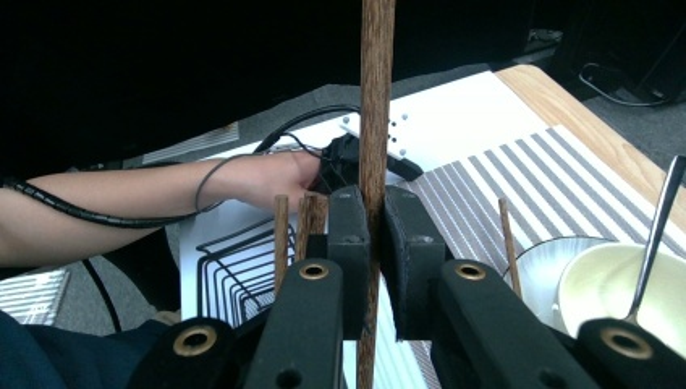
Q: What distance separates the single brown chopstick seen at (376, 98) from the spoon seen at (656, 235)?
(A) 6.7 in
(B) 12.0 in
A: B
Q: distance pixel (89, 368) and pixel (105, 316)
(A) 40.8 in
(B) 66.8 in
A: A
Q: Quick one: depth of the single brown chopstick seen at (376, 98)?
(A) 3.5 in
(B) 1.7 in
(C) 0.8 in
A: A
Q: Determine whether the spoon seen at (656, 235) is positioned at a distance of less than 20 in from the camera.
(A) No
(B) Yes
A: B
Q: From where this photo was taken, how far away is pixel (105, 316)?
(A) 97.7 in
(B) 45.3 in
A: B
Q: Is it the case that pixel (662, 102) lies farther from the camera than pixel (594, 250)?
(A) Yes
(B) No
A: A
